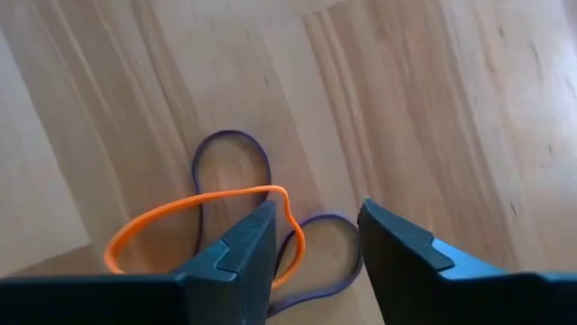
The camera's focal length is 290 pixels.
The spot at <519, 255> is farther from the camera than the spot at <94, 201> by two centimetres.
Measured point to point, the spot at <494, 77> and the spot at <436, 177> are five centimetres apart.
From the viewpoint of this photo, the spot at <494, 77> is thirteen centimetres away.
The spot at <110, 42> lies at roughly eleven centimetres from the camera.
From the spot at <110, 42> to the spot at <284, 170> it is eight centimetres.
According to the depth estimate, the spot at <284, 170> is twelve centimetres from the camera.
